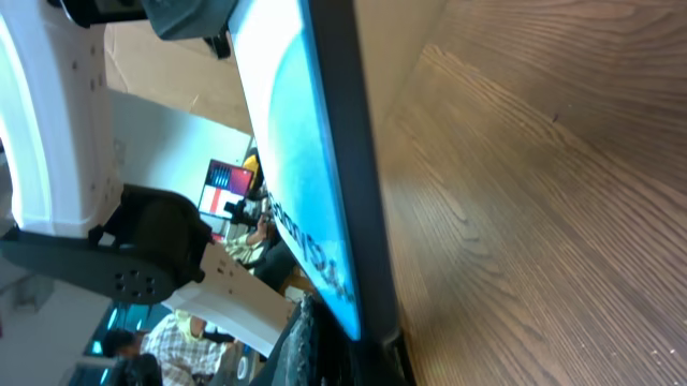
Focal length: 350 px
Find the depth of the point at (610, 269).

28.8 centimeters

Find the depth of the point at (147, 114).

353.4 centimeters

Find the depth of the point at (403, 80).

81.8 centimeters

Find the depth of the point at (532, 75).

43.9 centimeters

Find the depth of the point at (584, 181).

33.2 centimeters

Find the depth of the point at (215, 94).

79.9 centimeters

